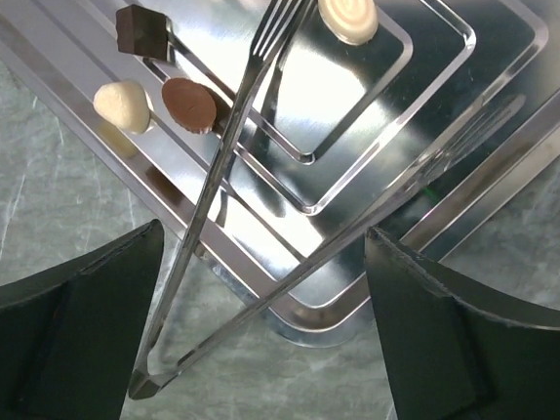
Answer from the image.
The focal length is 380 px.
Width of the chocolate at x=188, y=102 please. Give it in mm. ~33 mm.
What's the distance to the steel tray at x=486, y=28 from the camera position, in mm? ~192 mm.
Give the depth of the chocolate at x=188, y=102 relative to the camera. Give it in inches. ~8.5 in.
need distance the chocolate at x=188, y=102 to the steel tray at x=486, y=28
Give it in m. ~0.161 m.
